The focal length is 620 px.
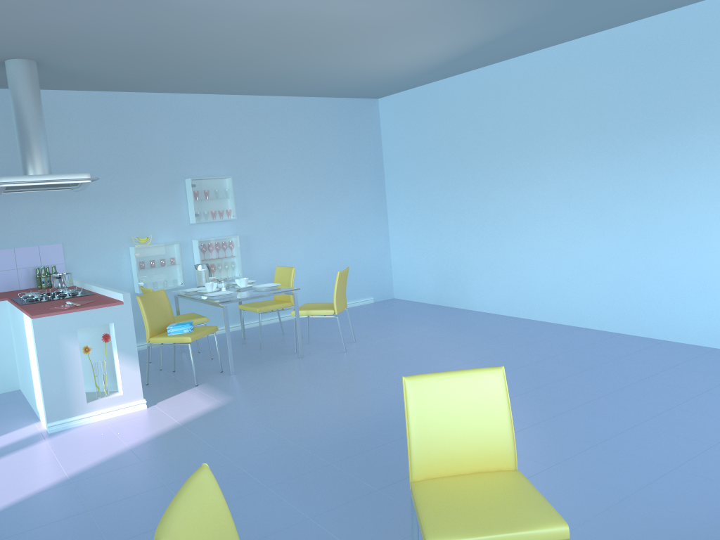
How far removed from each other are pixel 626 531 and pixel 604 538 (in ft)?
0.35

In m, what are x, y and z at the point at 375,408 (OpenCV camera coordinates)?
(0.09, 0.86, 3.87)

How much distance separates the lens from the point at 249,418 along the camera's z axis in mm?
3879

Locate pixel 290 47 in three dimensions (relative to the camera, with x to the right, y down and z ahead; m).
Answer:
(-0.54, -1.72, 4.83)

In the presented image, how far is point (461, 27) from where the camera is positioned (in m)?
4.67

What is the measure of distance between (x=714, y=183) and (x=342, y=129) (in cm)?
418

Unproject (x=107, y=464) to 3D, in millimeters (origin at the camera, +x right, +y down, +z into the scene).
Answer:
(-1353, 1041, 3339)

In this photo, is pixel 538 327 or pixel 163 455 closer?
pixel 163 455

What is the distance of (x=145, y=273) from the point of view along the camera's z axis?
601 centimetres

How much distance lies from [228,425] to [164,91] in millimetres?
3724

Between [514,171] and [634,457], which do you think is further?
[514,171]

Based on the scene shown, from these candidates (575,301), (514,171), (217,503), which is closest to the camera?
(217,503)

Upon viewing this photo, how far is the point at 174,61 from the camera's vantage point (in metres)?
4.96

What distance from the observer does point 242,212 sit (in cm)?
673

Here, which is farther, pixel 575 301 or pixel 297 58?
pixel 575 301

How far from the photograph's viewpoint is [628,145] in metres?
4.97

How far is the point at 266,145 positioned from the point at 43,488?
4.52m

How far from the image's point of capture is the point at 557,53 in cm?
553

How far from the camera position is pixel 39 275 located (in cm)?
543

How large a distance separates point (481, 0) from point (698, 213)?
2194mm

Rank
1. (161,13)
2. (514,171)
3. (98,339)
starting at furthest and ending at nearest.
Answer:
(514,171)
(98,339)
(161,13)

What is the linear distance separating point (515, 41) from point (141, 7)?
3093 millimetres

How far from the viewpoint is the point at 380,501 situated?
8.78 feet
